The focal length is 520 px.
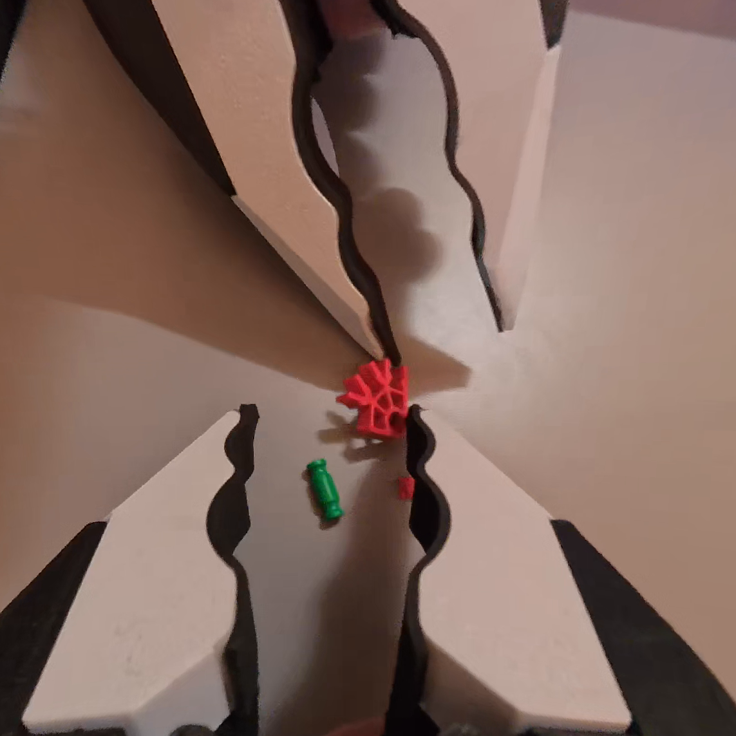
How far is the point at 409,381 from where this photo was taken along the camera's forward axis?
167 mm

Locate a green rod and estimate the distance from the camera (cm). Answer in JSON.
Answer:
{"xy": [325, 490], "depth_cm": 14.3}

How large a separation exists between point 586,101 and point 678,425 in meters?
0.126

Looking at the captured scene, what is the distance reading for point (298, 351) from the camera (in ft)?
0.539

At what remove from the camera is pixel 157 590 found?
71 millimetres

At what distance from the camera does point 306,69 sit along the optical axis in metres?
0.129

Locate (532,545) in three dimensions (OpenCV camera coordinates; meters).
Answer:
(0.027, 0.030, 0.085)

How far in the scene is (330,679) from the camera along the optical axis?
12.9 centimetres

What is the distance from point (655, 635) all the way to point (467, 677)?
2.8 centimetres

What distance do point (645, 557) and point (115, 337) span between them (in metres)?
0.175

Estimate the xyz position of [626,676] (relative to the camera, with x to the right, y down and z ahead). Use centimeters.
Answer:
(3.3, 4.0, 6.3)

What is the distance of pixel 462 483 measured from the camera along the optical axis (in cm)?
10.1

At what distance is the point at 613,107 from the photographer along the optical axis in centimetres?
22.2

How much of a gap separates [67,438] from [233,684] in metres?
0.106

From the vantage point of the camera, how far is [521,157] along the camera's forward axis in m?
0.126
